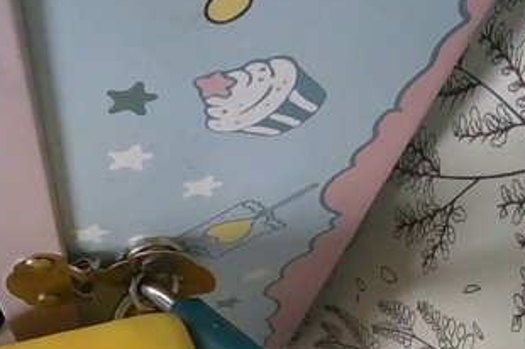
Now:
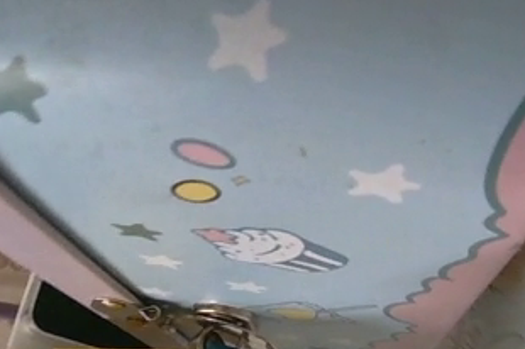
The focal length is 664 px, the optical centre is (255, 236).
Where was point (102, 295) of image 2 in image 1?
moved
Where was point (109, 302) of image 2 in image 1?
moved
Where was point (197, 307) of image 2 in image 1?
moved
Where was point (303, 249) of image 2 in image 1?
moved
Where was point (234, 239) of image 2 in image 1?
moved
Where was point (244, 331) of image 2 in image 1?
moved
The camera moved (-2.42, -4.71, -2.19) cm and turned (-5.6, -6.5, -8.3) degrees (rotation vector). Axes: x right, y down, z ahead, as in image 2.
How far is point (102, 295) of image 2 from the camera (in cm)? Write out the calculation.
Match in image 1: it moved, so can't triangulate
Estimated depth ≈ 12.1 cm
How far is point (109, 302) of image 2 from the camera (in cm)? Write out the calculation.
Match in image 1: it moved, so can't triangulate
Estimated depth ≈ 12.3 cm
